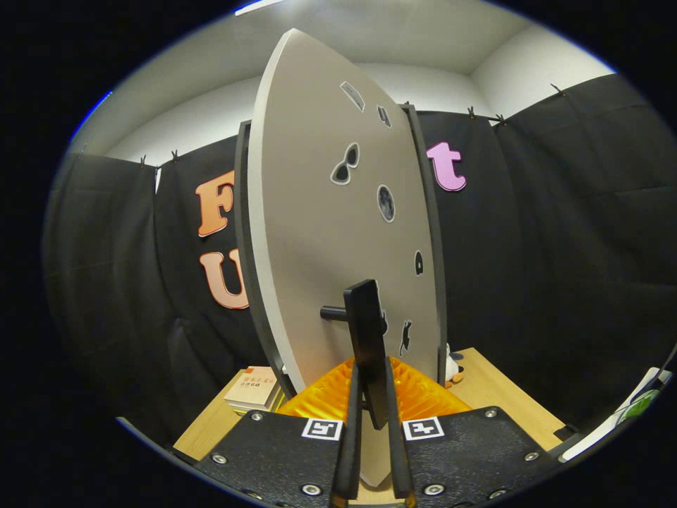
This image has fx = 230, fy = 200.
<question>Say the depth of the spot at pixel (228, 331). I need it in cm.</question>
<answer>Maybe 85.6 cm.</answer>
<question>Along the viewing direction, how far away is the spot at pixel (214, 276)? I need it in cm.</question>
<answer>That's 84.7 cm.</answer>
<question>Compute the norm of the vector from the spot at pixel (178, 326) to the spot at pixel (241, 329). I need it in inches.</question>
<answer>13.7 in or so.</answer>
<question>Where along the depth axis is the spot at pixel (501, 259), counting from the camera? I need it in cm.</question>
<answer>Maybe 81.4 cm.</answer>
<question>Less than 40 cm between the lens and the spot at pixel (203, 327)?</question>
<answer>No.</answer>
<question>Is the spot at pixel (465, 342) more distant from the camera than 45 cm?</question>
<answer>Yes.</answer>
